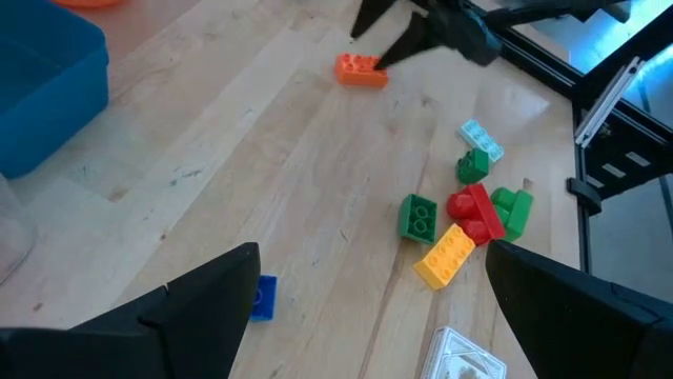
Prompt: Is the green brick near <416, 217> left or right of the gripper, and by how much, in cm? No need to be exact.
Response: 7 right

Prompt: What do the fingertips have to move, sideways, up/down and forward/back, to reach the small blue brick near <265, 298>, in cm? No need to be exact.
Response: 7 left / 10 down / 11 forward

Prompt: Given the gripper's current pointing direction, how far ahead of the fingertips is the green brick near <416, 217>, in cm? No need to be exact. Number only.
Response: 21

